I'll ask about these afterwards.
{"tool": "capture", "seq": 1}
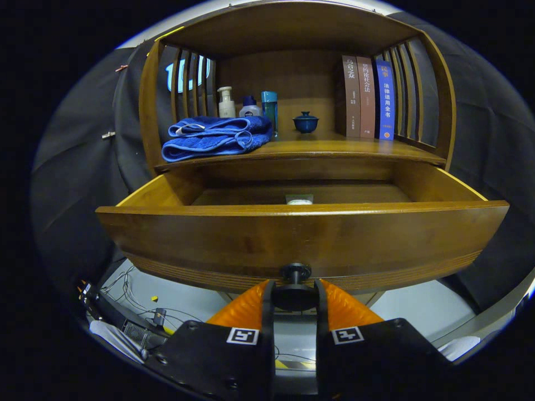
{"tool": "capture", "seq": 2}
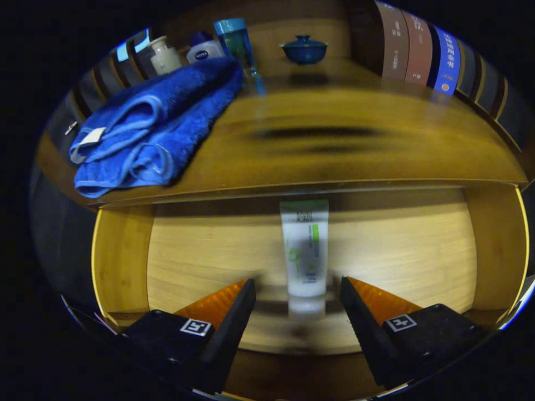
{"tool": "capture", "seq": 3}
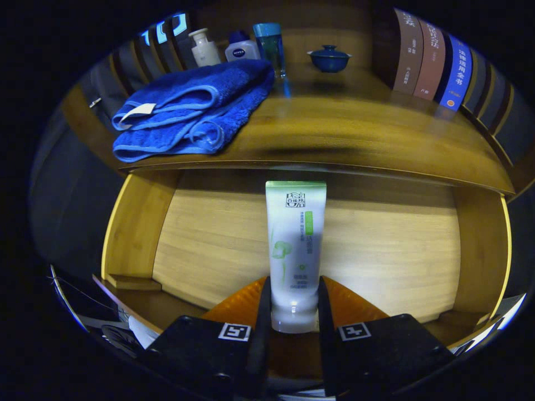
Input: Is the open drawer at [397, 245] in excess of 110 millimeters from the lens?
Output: yes
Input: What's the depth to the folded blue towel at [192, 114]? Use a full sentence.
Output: From the lens, the folded blue towel at [192, 114] is about 136 millimeters away.
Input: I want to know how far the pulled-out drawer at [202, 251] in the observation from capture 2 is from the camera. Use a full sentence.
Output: The camera sees the pulled-out drawer at [202, 251] in the observation from capture 2 at a depth of 222 millimeters.
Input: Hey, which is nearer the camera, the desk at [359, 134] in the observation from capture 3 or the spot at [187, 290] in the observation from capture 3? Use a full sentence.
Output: Comparing how far the desk at [359, 134] in the observation from capture 3 and the spot at [187, 290] in the observation from capture 3 are from the camera, the nearer is the desk at [359, 134] in the observation from capture 3.
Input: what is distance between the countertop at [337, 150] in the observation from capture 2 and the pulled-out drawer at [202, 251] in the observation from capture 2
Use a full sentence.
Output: Measured point to point, the countertop at [337, 150] in the observation from capture 2 and the pulled-out drawer at [202, 251] in the observation from capture 2 are 210 millimeters apart.
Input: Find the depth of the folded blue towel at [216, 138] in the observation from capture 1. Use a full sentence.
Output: From where the picture was taken, the folded blue towel at [216, 138] in the observation from capture 1 is about 270 millimeters away.
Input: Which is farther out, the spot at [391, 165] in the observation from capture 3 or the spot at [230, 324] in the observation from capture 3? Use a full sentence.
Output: Seen from the camera, of the spot at [391, 165] in the observation from capture 3 and the spot at [230, 324] in the observation from capture 3 the further one is the spot at [391, 165] in the observation from capture 3.
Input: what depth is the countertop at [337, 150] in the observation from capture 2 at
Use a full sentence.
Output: From where the picture was taken, the countertop at [337, 150] in the observation from capture 2 is about 93 millimeters away.
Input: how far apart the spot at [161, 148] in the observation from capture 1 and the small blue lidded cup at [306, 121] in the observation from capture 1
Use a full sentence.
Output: Going straight from the spot at [161, 148] in the observation from capture 1 to the small blue lidded cup at [306, 121] in the observation from capture 1 covers 348 millimeters.
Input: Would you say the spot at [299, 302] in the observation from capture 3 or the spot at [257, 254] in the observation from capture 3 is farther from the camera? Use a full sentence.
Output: Ranking the spot at [299, 302] in the observation from capture 3 and the spot at [257, 254] in the observation from capture 3 by depth, the farther comes out as the spot at [257, 254] in the observation from capture 3.
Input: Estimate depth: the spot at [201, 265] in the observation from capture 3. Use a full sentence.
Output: The range from the camera to the spot at [201, 265] in the observation from capture 3 is 246 millimeters.
